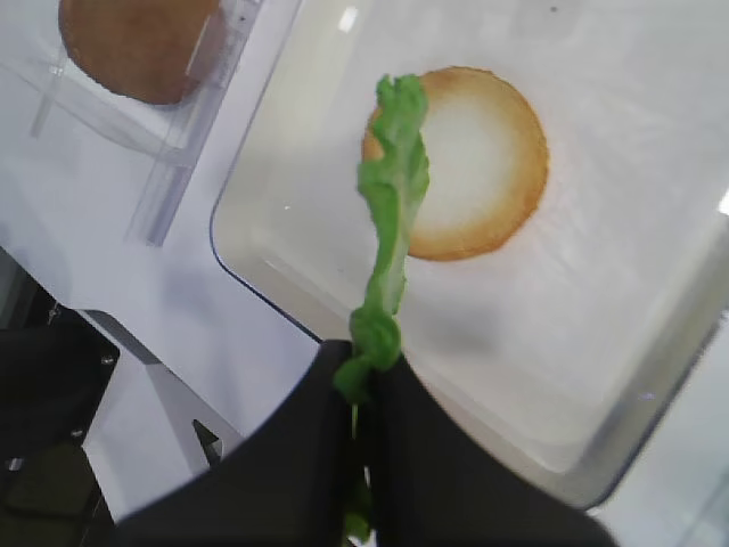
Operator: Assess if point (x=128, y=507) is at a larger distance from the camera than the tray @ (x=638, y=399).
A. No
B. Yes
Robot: B.
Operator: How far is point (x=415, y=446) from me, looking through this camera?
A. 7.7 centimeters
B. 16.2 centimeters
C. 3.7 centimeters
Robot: A.
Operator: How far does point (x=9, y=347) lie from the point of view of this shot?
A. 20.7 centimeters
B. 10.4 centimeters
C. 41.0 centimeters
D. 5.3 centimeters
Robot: C.
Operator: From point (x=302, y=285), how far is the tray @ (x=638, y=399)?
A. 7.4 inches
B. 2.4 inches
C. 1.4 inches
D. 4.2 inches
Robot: A.
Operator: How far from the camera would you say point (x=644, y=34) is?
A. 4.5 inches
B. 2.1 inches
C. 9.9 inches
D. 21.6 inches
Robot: C.
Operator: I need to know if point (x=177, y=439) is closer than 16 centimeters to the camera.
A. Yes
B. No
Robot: B.
